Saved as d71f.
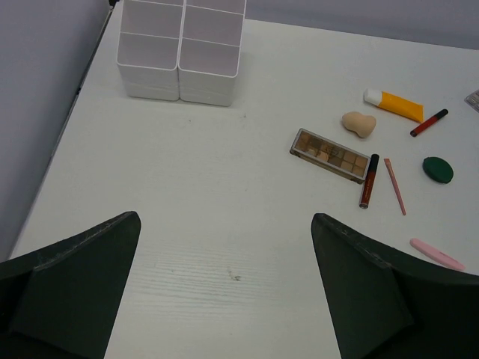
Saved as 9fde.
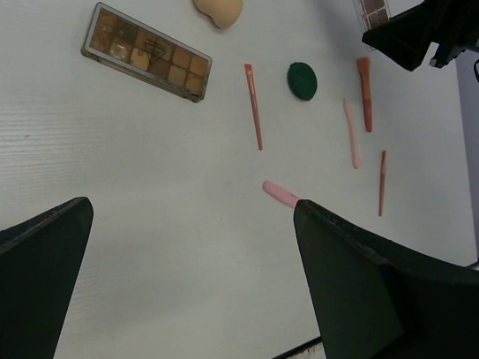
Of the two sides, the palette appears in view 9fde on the left.
